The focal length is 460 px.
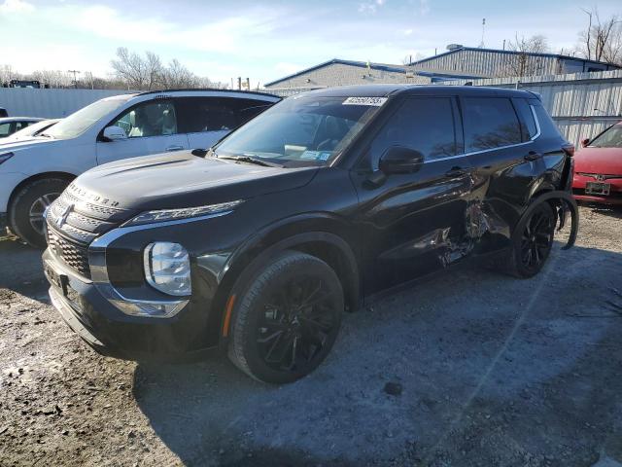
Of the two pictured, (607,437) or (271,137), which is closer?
(607,437)

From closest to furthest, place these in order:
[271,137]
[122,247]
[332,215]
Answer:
[122,247], [332,215], [271,137]

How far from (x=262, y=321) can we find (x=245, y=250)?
0.47 m

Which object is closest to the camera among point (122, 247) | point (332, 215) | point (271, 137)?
point (122, 247)

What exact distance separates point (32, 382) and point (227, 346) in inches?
55.3

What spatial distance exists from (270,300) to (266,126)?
174cm

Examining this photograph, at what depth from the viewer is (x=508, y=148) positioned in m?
4.25

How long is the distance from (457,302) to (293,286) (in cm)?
214

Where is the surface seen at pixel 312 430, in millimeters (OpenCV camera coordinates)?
(8, 1108, 2570)

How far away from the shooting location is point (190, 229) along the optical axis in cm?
241

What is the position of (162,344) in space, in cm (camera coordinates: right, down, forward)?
(-79, 60, 245)

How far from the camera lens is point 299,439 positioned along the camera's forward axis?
2.51 metres

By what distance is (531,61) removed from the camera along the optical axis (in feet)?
120

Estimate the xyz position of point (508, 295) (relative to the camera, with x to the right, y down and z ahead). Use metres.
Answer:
(1.95, 0.61, 4.50)

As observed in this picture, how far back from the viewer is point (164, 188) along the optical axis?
267 centimetres

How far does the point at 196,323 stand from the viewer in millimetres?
2463

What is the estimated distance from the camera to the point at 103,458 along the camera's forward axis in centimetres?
236

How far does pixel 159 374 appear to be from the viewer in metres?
3.10

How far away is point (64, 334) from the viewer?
3.62 m

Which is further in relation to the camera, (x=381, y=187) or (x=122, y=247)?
(x=381, y=187)

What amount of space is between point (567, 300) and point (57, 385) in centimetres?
436

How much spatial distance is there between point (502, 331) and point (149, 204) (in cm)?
293

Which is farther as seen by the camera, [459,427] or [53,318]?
[53,318]
